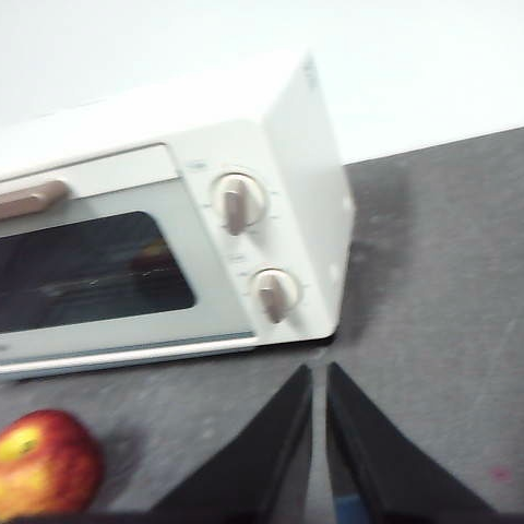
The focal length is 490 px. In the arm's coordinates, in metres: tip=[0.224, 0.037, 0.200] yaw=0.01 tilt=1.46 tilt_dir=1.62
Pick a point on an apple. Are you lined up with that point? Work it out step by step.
Apple: at (38, 464)
Going straight down, the gripper lands: below the picture
Gap right in the picture ≈ -0.216 m
Gap up in the picture ≈ 0.114 m
Picture right, in the arm's axes = (cos(yaw), sin(yaw)) = (cos(0.01), sin(0.01)) = (1.000, 0.010)
Picture up, in the arm's axes = (-sin(yaw), cos(yaw)) = (-0.010, 1.000)
Move = gap right * picture right + gap up * picture up = -0.216 * (1.000, 0.010) + 0.114 * (-0.010, 1.000) = (-0.217, 0.112) m
Target = tip + move = (0.224, 0.037) + (-0.217, 0.112) = (0.007, 0.149) m
Distance to move = sqrt((-0.217)^2 + 0.112^2) = 0.244 m
Lined up (within 0.02 m)? 0.244 >= 0.02, so no
